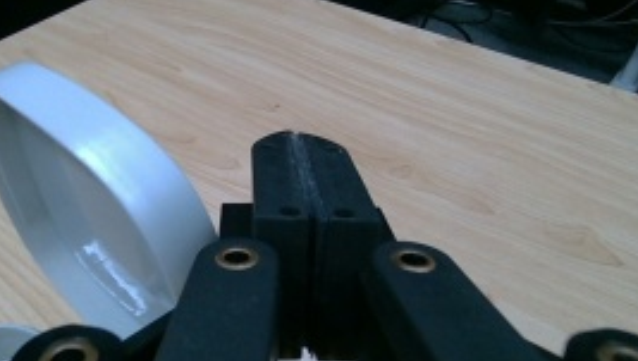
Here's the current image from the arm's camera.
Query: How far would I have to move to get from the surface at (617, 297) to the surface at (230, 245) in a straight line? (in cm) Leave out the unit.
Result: 27.0
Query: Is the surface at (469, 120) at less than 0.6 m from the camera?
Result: yep
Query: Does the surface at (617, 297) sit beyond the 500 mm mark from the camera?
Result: nope
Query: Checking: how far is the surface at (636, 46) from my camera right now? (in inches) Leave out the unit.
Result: 63.5
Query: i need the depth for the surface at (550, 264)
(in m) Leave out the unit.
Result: 0.298
